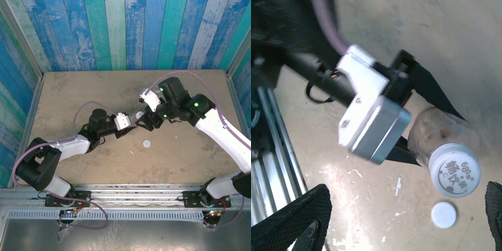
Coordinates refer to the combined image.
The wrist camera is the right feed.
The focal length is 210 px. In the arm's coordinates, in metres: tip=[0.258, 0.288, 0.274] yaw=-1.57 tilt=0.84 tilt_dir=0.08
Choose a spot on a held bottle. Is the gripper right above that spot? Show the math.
Held bottle: pixel (438, 133)
Going straight down, the gripper lands at: (423, 197)
Gap right in the image ≈ 0.020 m
Gap up in the image ≈ 0.050 m
Image right, in the arm's axes = (cos(yaw), sin(yaw)) = (cos(-1.57), sin(-1.57)) = (0.001, -1.000)
Image up, in the arm's axes = (-sin(yaw), cos(yaw)) = (1.000, 0.001)
Move = gap right × image right + gap up × image up = 0.020 × (0.001, -1.000) + 0.050 × (1.000, 0.001) = (0.050, -0.020) m
Goal = tip + move = (0.258, 0.288) + (0.050, -0.020) = (0.308, 0.268) m
Distance to move = √(0.050² + (-0.020)²) = 0.054 m
Lined up (within 0.02 m)? 0.054 ≥ 0.02, so no
